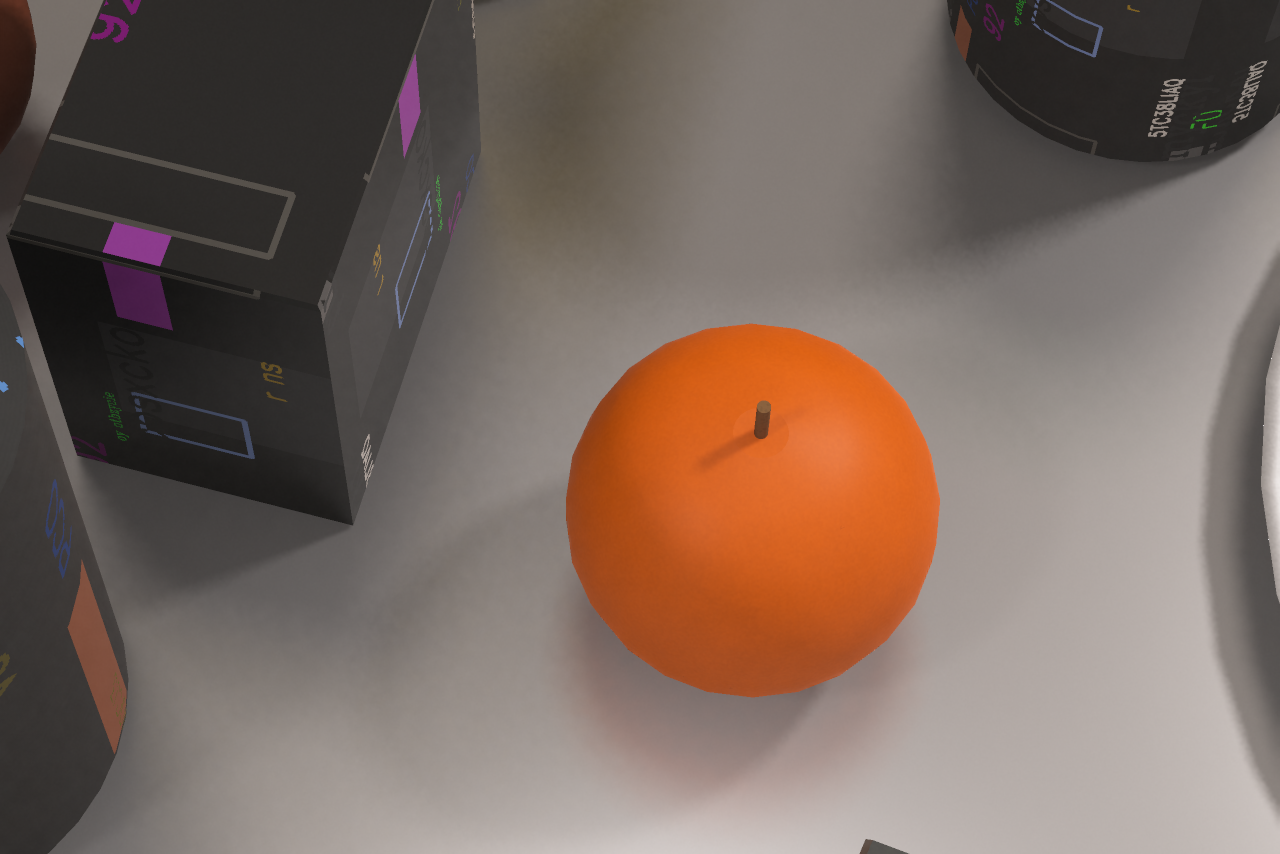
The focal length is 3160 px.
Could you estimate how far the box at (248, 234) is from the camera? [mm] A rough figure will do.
547

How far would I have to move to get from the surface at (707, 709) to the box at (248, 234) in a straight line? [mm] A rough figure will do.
132

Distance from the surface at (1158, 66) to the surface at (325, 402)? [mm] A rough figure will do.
179

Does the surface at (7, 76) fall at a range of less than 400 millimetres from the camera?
no

